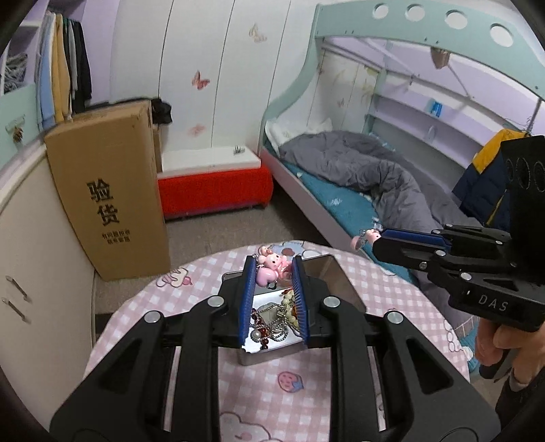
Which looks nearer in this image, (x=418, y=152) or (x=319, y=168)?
(x=319, y=168)

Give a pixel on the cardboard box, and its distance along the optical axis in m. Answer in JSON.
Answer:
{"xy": [106, 190], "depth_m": 0.621}

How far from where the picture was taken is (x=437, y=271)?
9.2 cm

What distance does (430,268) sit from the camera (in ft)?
0.33

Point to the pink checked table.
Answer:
(273, 391)

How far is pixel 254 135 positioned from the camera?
1551 mm

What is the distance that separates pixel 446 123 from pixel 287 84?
131.0cm

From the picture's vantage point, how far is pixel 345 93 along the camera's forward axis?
161.8 centimetres

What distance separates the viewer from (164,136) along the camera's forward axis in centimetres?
123.6

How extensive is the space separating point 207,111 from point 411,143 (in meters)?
1.72

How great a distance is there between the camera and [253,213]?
5.032 feet

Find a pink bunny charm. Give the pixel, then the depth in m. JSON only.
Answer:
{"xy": [271, 269], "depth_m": 0.129}

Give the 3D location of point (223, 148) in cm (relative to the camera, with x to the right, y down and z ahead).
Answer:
(-36.7, -44.6, 145.0)

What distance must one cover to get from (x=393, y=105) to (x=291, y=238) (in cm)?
158.2

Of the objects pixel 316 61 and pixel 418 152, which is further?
pixel 418 152

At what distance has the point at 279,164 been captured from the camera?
1376mm

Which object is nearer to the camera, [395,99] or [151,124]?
[151,124]

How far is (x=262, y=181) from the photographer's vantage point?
1.41 meters

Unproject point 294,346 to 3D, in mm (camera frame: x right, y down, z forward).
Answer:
(20, 139, 180)

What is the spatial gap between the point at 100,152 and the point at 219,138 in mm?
990
